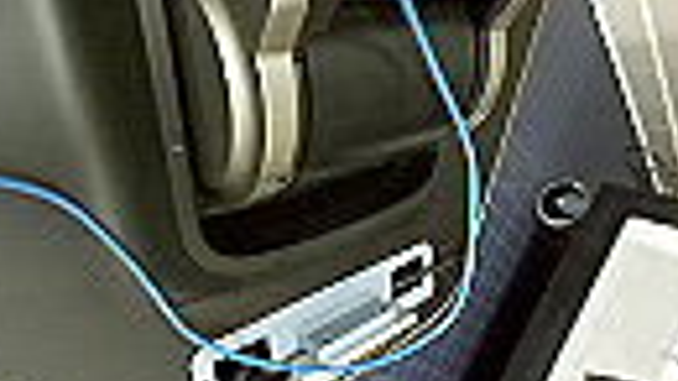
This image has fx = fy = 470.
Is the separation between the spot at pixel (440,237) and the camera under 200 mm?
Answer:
No.
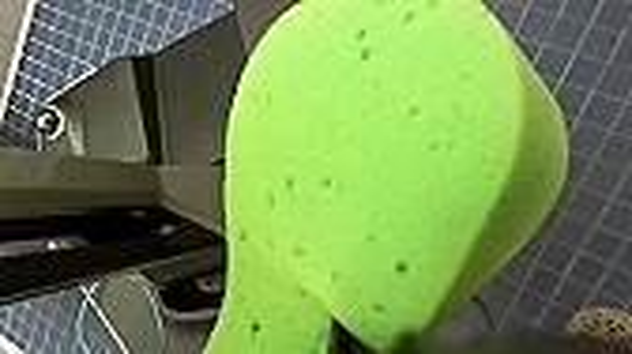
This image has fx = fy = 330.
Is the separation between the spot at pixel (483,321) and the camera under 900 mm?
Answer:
Yes.
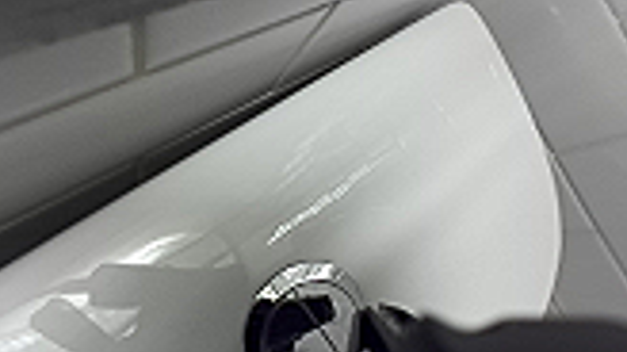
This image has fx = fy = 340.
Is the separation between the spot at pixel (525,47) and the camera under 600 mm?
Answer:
Yes.
